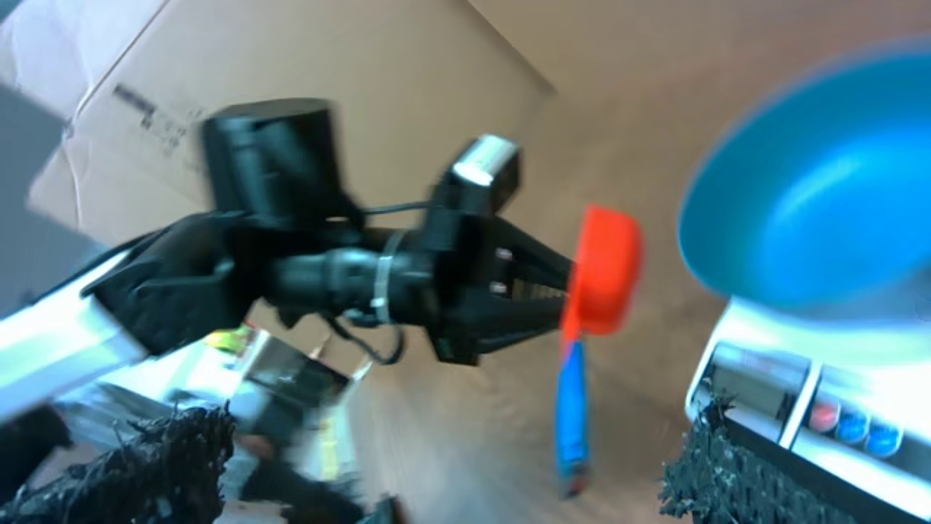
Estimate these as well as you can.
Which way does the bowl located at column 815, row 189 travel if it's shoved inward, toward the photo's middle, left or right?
left
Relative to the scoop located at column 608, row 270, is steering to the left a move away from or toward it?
away from
